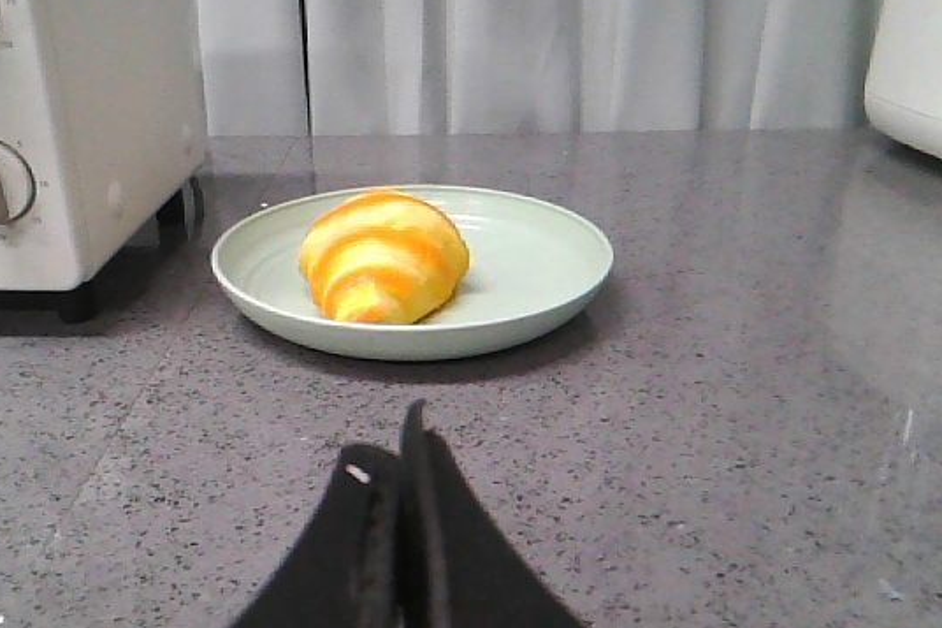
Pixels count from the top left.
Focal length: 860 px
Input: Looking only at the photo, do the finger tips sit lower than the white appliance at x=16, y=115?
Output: Yes.
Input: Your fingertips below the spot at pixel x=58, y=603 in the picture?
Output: No.
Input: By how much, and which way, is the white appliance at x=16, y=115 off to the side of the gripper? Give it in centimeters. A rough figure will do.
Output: I'd say 15 cm to the left.
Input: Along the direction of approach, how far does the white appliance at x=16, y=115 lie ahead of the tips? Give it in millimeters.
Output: 259 mm along the approach axis.
